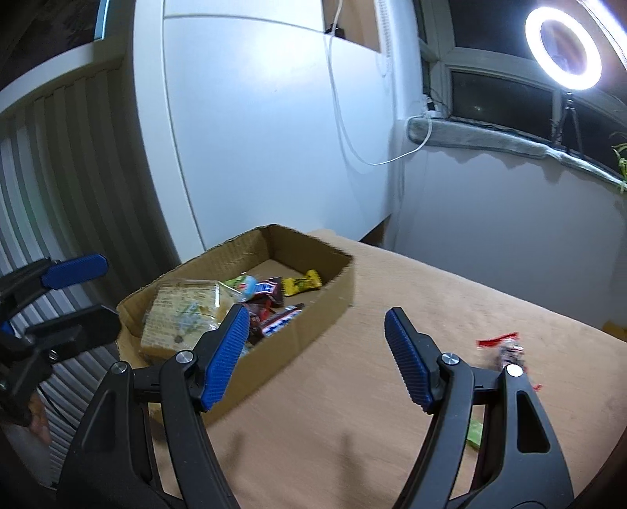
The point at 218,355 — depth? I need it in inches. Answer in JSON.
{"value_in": 3}

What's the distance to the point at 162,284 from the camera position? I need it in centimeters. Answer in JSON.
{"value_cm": 26}

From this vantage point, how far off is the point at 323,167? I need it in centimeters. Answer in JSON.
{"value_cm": 46}

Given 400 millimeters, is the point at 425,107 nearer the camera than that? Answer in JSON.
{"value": false}

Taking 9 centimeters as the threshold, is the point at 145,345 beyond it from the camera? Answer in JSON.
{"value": true}

